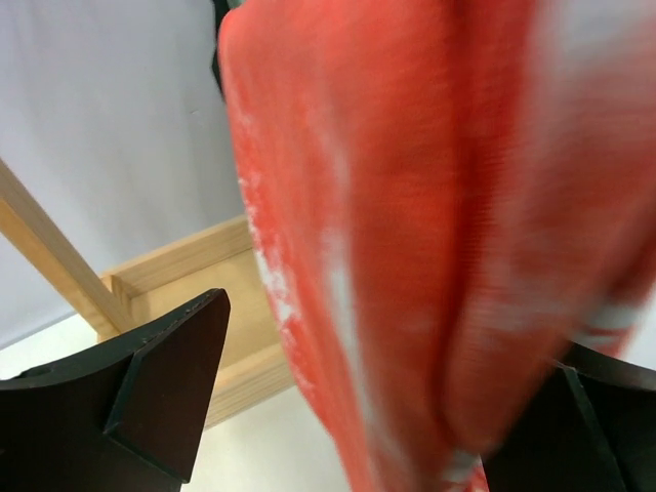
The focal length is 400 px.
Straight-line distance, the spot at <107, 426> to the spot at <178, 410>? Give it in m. 0.033 meters
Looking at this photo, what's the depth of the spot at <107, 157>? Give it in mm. 477 millimeters
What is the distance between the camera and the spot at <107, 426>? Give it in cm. 7.3 centimeters
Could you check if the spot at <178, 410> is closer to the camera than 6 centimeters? no
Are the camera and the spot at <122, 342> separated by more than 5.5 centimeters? yes
